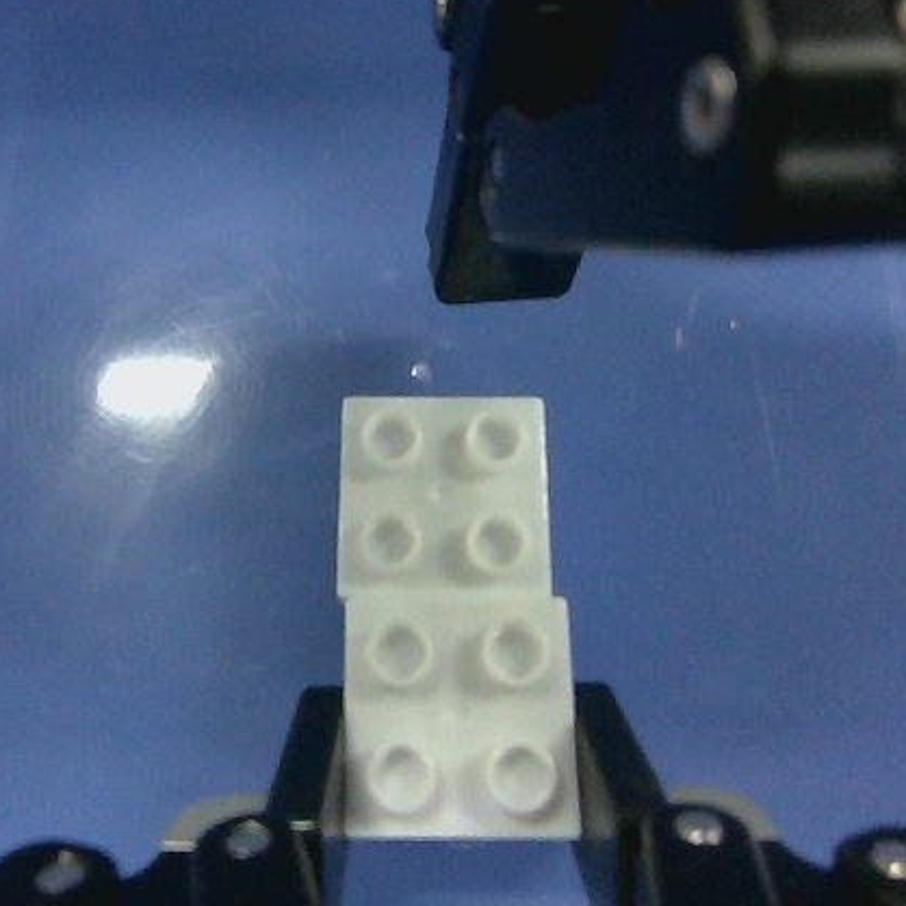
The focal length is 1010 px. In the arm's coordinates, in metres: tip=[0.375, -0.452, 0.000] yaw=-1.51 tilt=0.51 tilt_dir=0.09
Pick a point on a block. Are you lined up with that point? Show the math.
Block: at (443, 477)
Spot straight below the gripper: (451, 748)
Offset right in the image ≈ 0.000 m
Offset up in the image ≈ 0.038 m
Image right, in the arm's axes = (cos(yaw), sin(yaw)) = (cos(-1.51), sin(-1.51)) = (0.061, -0.998)
Image up, in the arm's axes = (-sin(yaw), cos(yaw)) = (0.998, 0.061)
Move = offset right * image right + offset up * image up = 0.000 * (0.061, -0.998) + 0.038 * (0.998, 0.061) = (0.038, 0.002) m
New position = tip + move = (0.375, -0.452) + (0.038, 0.002) = (0.413, -0.450) m
Length of the move = sqrt(0.038^2 + 0.002^2) = 0.038 m
Lined up (within 0.02 m)? 0.038 >= 0.02, so no
